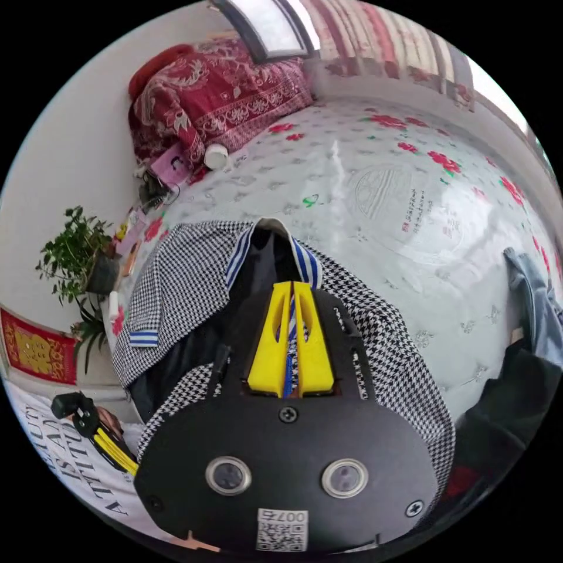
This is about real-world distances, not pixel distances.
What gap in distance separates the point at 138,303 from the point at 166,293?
0.12m

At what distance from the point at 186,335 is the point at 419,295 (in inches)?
20.38

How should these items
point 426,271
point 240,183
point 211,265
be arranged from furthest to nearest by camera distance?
point 240,183 > point 211,265 > point 426,271

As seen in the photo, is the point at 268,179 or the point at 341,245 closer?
the point at 341,245

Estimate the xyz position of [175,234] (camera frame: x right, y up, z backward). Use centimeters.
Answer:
(-33.9, 17.2, -44.2)

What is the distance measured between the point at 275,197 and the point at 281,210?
0.07 meters

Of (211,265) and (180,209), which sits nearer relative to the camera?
(211,265)

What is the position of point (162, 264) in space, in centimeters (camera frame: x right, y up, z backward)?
(-35.3, 7.1, -40.6)

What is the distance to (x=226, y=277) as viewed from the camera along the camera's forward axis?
0.36m

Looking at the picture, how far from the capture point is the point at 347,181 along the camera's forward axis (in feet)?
1.29

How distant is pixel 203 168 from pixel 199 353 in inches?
33.83

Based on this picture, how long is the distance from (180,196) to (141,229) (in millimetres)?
298

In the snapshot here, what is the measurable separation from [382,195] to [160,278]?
657 mm

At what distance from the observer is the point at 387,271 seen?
28.8 centimetres

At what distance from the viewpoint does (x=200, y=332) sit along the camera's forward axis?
0.35m

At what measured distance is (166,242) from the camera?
1.395 feet

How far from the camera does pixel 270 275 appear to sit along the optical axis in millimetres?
328

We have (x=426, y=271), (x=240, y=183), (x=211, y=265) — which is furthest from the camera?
(x=240, y=183)

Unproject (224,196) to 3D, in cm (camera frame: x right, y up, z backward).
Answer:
(-21.2, 33.3, -52.5)

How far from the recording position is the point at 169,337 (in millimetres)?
352

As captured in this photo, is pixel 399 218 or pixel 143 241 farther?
pixel 143 241

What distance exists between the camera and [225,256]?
0.38 m

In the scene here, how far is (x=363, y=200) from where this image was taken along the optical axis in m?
0.36
